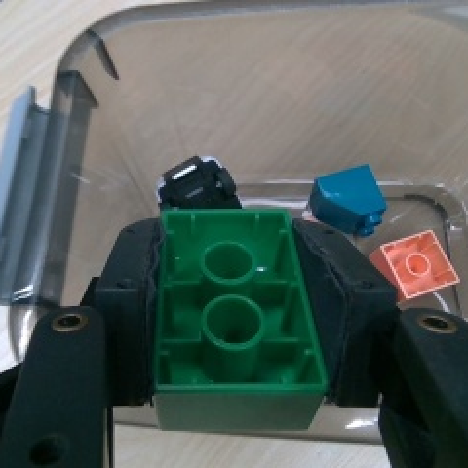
Operator: If a divider were set up midway between the orange brick @ (418, 266) and the green brick @ (236, 312), which compartment would the green brick @ (236, 312) end up in, from the camera's view: right or left? Answer in JSON.
Robot: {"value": "left"}
Operator: To move the orange brick @ (418, 266) toward the middle of the image, do I slide it left or right? Answer in JSON.
Robot: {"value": "left"}
Operator: Would `dist(the green brick @ (236, 312)) < dist(the orange brick @ (418, 266))` evaluate to true, with dist measured from the camera? Answer in JSON.
Robot: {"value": "yes"}
Operator: To group a napkin with the teal brick @ (348, 197), which side of the photo, left or right, should it be placed on? Answer in JSON.
Robot: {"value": "right"}
Operator: Wedging a spacer between the green brick @ (236, 312) and the teal brick @ (348, 197), should it be placed just right or left of the green brick @ (236, 312) in the image? Answer in JSON.
Robot: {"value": "right"}
Operator: Towing the green brick @ (236, 312) and the orange brick @ (418, 266) away from the lens together, is the green brick @ (236, 312) the trailing one? Answer in JSON.
Robot: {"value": "yes"}
